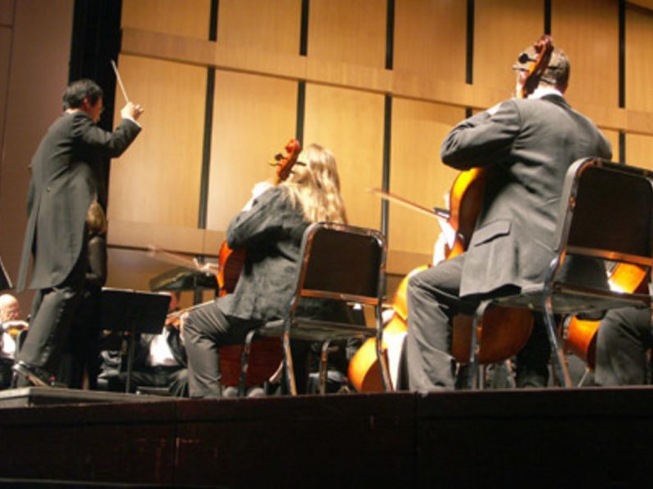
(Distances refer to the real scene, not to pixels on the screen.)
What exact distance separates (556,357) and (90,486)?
1.23 meters

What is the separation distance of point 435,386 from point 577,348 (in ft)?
2.81

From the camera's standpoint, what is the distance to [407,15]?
8300 mm

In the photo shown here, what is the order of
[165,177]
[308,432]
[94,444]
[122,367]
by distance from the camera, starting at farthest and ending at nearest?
[165,177] > [122,367] > [94,444] > [308,432]

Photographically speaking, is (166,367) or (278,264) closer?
(278,264)

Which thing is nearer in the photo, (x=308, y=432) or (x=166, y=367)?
(x=308, y=432)

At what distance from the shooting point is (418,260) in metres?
7.94

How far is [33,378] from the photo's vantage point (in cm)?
359

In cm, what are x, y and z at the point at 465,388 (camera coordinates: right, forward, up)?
(52, 356, -54)

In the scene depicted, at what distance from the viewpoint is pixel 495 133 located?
109 inches

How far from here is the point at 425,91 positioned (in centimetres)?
816

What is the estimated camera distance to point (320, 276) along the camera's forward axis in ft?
10.9

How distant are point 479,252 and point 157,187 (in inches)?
197

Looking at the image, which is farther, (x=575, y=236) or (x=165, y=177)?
(x=165, y=177)

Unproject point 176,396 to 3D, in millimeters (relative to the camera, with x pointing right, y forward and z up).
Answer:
(-958, 6121, -974)

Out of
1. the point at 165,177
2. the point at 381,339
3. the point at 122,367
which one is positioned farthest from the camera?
the point at 165,177

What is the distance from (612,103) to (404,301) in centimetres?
537

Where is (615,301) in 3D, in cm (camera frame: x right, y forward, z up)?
(79, 260, -16)

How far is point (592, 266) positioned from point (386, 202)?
17.5 feet

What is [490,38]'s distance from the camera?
8451 mm

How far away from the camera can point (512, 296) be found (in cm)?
266

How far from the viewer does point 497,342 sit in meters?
3.06

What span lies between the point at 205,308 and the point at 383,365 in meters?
0.84
